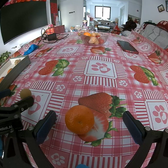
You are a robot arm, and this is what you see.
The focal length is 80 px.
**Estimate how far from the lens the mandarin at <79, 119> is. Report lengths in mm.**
82mm.

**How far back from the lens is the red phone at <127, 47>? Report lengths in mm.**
298mm.

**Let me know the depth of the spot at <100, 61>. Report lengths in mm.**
213mm.

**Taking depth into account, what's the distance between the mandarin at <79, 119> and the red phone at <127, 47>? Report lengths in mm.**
363mm.

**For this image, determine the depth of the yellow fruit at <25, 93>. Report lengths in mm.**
124mm.

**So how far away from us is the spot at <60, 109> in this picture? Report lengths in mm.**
120mm.

